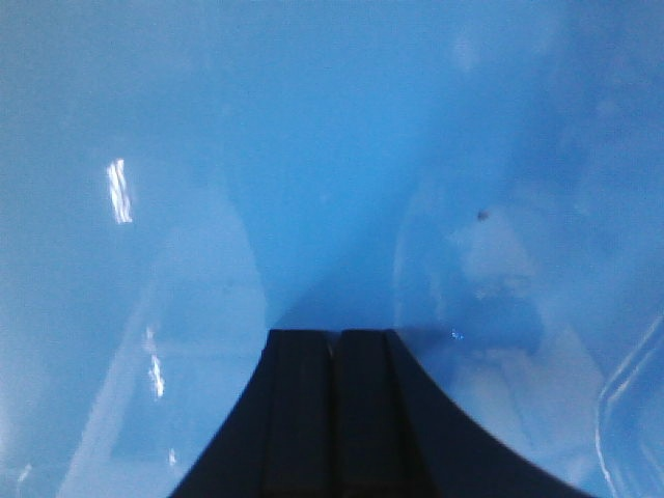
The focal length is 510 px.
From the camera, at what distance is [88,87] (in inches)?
3.43

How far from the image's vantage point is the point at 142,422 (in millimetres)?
121

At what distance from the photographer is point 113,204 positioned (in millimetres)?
97

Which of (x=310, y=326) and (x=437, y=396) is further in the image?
(x=310, y=326)

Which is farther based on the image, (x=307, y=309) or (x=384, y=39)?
(x=307, y=309)

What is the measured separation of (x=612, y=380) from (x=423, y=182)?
6.5 cm

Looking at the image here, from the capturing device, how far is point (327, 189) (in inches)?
3.85

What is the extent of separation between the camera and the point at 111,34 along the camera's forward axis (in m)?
0.084

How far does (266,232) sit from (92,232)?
0.109 feet

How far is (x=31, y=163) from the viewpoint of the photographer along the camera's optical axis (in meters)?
0.093

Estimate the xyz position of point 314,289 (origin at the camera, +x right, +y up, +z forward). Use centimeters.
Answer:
(-0.4, -1.2, 10.7)

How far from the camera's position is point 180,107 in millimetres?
89

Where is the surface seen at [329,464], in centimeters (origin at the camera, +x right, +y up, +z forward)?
(-0.1, -3.3, 7.4)

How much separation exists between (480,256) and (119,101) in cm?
7.4

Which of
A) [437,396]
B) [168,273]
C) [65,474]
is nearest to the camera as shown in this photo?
[437,396]

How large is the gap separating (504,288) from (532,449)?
0.151 ft

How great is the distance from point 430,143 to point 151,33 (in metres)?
0.051

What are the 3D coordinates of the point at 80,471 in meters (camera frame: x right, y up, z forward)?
(-0.062, -0.059, 0.126)

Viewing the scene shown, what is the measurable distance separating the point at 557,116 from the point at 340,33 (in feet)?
0.136

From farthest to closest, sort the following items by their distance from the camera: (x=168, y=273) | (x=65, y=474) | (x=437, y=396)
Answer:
(x=65, y=474) → (x=168, y=273) → (x=437, y=396)

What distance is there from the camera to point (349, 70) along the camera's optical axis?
8.8 cm

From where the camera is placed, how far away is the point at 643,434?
0.121 m
